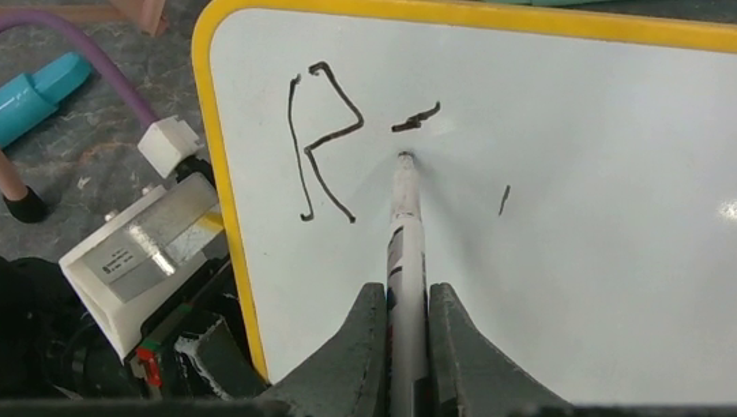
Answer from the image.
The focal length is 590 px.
* **the spot at (710, 67) z-depth:** 14.1cm
* **the spot at (386, 203) depth:** 19.7cm
* **the spot at (12, 331) observed depth:** 26.1cm
* **which nearer the spot at (169, 341) vs the spot at (591, 82):** the spot at (591, 82)
* **farther object (the spot at (278, 70) | the spot at (111, 100)):** the spot at (111, 100)
* **the spot at (169, 341)–the spot at (591, 82) distance:** 18.5cm
